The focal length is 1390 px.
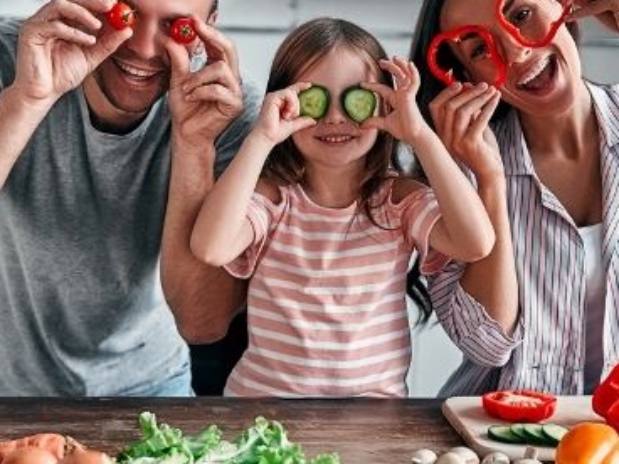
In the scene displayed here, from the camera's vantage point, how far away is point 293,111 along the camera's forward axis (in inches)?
86.7

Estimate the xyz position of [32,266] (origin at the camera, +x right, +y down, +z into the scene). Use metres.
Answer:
(-0.48, 0.06, 2.43)

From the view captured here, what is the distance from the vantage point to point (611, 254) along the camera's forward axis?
7.77 feet

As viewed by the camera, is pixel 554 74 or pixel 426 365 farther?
pixel 426 365

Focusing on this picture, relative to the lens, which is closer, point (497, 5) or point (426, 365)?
point (497, 5)

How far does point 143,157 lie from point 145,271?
0.21 m

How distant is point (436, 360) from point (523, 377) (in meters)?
1.84

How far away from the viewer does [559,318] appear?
2366 millimetres

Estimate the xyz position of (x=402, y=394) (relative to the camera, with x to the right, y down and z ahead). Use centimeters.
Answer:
(16, 27, 234)

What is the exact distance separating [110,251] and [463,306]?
0.62m

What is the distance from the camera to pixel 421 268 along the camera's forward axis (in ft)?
7.77

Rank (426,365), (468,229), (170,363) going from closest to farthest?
(468,229) < (170,363) < (426,365)

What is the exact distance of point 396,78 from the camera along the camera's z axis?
221 cm

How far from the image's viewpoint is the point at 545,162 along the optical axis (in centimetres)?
248

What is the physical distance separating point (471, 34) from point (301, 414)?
0.70 m

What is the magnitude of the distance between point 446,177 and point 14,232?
2.57 ft

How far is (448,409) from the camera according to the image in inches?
84.5

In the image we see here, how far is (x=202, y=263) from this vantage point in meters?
2.30

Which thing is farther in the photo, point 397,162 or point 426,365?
point 426,365

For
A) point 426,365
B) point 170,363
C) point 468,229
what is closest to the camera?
point 468,229

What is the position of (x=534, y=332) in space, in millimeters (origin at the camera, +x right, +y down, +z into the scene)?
(379, 169, 2353)

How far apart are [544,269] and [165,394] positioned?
74 cm

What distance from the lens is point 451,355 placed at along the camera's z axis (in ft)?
13.8
